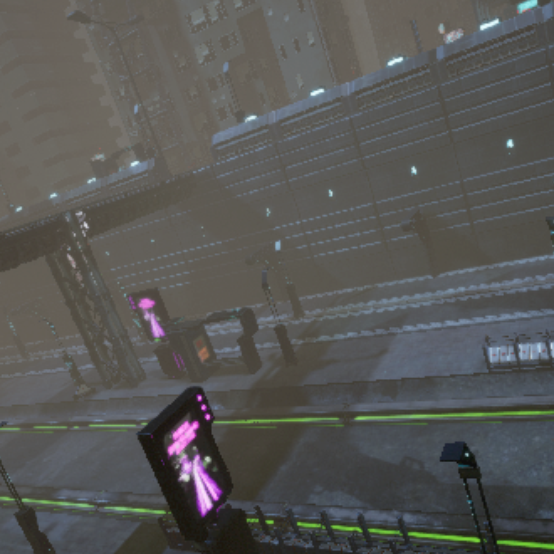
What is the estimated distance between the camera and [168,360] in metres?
34.1

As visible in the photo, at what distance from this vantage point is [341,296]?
39770 mm

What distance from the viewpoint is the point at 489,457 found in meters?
19.1

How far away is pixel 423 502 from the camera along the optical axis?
1803 centimetres

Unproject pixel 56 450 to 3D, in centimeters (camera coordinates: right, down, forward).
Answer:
(-1349, 1068, 3265)

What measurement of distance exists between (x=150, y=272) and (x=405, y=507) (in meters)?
36.4

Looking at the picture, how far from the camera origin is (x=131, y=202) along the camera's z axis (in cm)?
3765

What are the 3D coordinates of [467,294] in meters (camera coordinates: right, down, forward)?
(11.37, 1.09, 31.87)

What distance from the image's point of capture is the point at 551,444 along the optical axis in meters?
18.7

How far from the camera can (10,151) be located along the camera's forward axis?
73250mm

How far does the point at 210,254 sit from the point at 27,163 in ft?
133

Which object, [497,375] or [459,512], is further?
[497,375]

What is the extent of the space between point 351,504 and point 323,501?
1207mm

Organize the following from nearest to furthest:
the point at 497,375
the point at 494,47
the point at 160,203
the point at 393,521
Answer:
1. the point at 393,521
2. the point at 497,375
3. the point at 494,47
4. the point at 160,203

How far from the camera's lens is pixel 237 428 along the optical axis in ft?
90.6

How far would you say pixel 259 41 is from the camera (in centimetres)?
5579

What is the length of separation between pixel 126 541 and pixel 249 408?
9.53 m

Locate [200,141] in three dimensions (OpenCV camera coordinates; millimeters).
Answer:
(-8282, -14615, 59114)

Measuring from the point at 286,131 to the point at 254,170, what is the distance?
377cm

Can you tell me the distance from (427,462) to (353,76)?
44.8 m

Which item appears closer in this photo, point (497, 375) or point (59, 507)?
point (497, 375)

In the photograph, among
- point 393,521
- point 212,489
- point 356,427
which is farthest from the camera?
point 356,427

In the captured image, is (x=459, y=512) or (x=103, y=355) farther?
(x=103, y=355)
